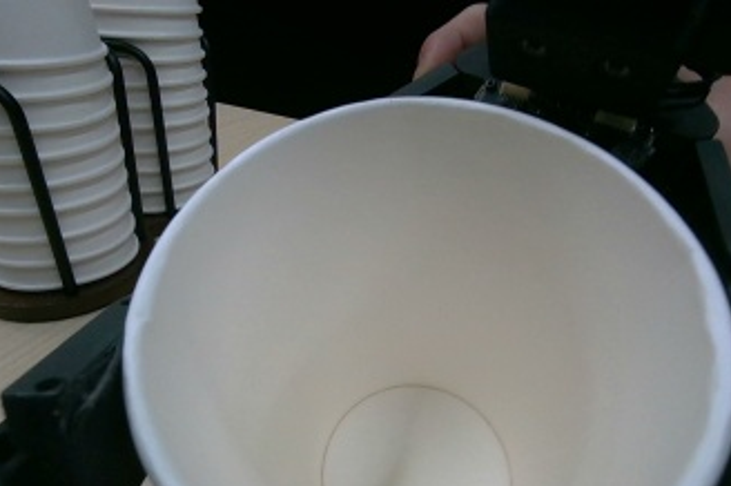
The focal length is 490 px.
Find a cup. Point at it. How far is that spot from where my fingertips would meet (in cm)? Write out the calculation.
Where the fingertips would meet: pixel (400, 299), depth ~ 11.4 cm
Cup: pixel (422, 335), depth ~ 11.4 cm
Forward = object depth - fingertip depth = 11.4 - 11.4 = 0.0 cm
Right of the fingertips ~ 0.5 cm
Down from the fingertips ~ 0.9 cm
Distance = sqrt(forward**2 + right**2 + down**2) = sqrt(0.0**2 + 0.5**2 + 0.9**2) = 1.0 cm
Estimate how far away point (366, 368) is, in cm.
12.2
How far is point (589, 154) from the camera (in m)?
0.071
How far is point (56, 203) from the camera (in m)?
0.247
